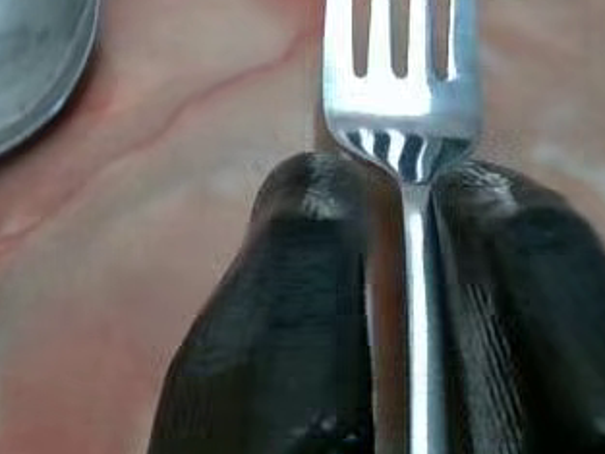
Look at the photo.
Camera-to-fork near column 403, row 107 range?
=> Roughly 12.8 cm.
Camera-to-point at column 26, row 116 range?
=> Roughly 11.2 cm.
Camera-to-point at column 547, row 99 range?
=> Roughly 12.8 cm.
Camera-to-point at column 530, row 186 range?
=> Roughly 10.3 cm.
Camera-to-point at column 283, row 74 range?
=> Roughly 12.9 cm.
